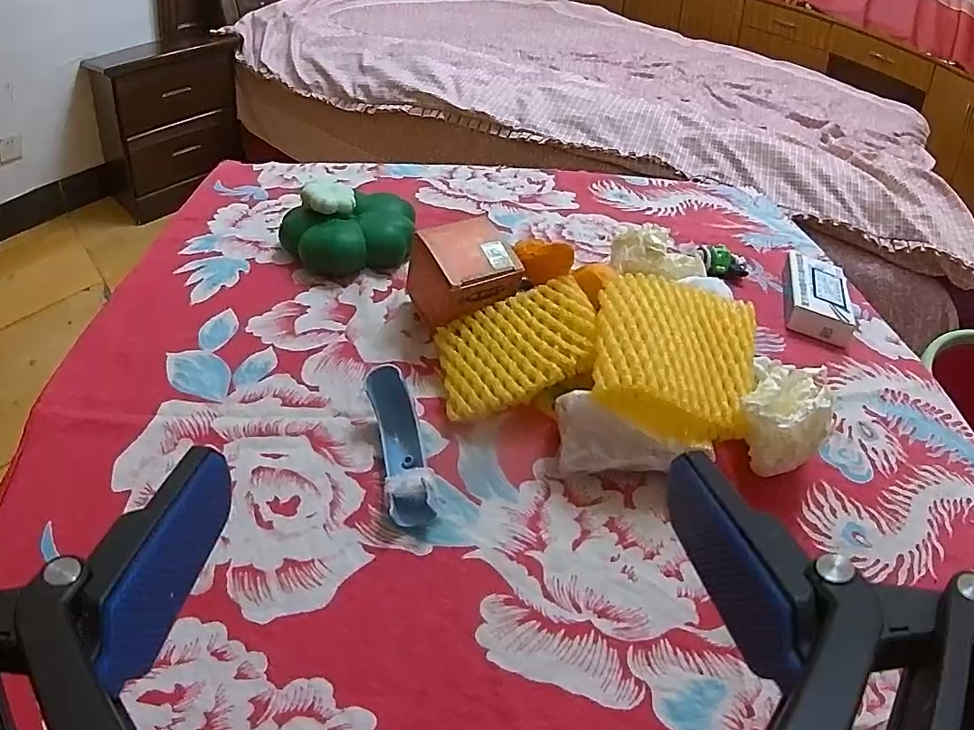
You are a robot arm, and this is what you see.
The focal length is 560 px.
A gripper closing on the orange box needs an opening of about 6.0 centimeters.
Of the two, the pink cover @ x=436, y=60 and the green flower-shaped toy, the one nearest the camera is the green flower-shaped toy.
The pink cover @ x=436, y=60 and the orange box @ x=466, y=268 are 105.5 centimeters apart.
